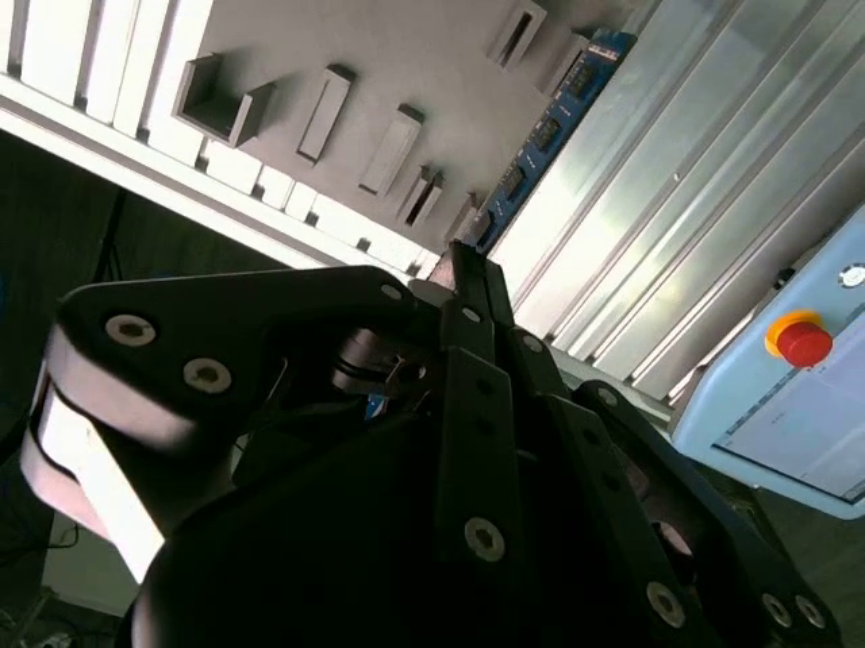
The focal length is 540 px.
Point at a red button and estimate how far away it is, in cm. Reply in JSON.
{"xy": [803, 343], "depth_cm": 33.9}
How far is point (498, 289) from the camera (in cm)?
14.7
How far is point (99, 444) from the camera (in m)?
0.070
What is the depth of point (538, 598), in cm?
6.9
